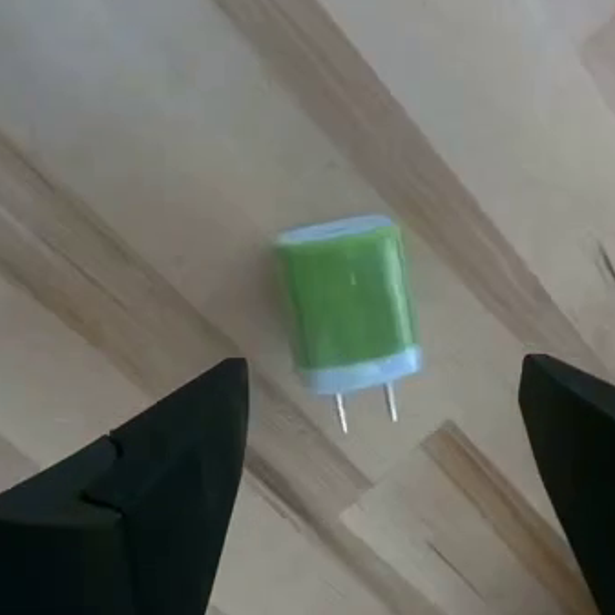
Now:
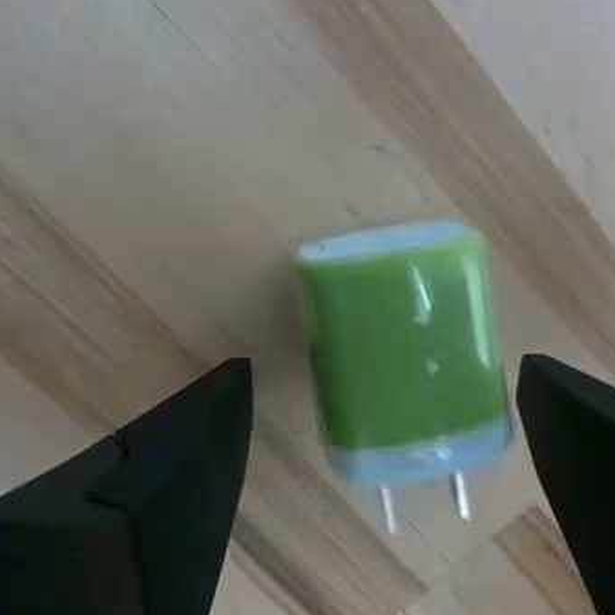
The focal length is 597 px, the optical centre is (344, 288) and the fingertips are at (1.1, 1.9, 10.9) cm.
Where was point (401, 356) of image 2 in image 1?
[346, 307]
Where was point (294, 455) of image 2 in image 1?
[275, 388]
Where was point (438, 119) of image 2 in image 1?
[372, 143]
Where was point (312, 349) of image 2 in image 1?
[286, 304]
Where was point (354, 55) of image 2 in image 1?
[311, 98]
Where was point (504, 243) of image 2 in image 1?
[420, 231]
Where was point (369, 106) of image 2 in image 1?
[323, 135]
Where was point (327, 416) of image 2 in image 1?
[297, 349]
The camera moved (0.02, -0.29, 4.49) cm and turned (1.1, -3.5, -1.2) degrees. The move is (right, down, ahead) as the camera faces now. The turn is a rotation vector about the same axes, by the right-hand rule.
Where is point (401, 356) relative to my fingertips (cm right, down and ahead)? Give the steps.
Match in image 1: (346, 307)
Lens distortion: small
Without the rotation = (346, 307) rotated by (-1.1, 3.5, 1.2) degrees = (382, 319)
Parallax in y = 319 − 356 = -37 px
Pixels from centre = 319 − 288 = 31 px
Depth = (focal length × move down − pixels from centre × move ahead) / parallax = (597 × (-0.29) − 31 × 4.49) / (-37) = (-173.13 − 139.19) / (-37) = -312.32 / (-37) = 8.4 cm
Right of the camera = (x − centre x) × depth / focal length = (401 − 344) × 8.4 / 597 = 0.8 cm
Down from the camera = (y − centre y) × depth / focal length = (356 − 288) × 8.4 / 597 = 1.0 cm
Offset = (right, down, depth) − fingertips = (0.8, 1.0, 8.4) − (1.1, 1.9, 10.9) = (-0.3, -0.9, -2.5) cm
Between the fingers? maybe
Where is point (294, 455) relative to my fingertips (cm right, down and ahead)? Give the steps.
Match in image 1: (275, 388)
Lens distortion: small
Without the rotation = (275, 388) rotated by (-1.1, 3.5, 1.2) degrees = (309, 398)
Parallax in y = 398 − 455 = -57 px
Pixels from centre = 398 − 288 = 110 px
Depth = (focal length × move down − pixels from centre × move ahead) / parallax = (597 × (-0.29) − 110 × 4.49) / (-57) = (-173.13 − 493.9) / (-57) = -667.03 / (-57) = 11.7 cm
Right of the camera = (x − centre x) × depth / focal length = (294 − 344) × 11.7 / 597 = -1.0 cm
Down from the camera = (y − centre y) × depth / focal length = (455 − 288) × 11.7 / 597 = 3.3 cm
Offset = (right, down, depth) − fingertips = (-1.0, 3.3, 11.7) − (1.1, 1.9, 10.9) = (-2.1, 1.4, 0.8) cm
Between the fingers? maybe
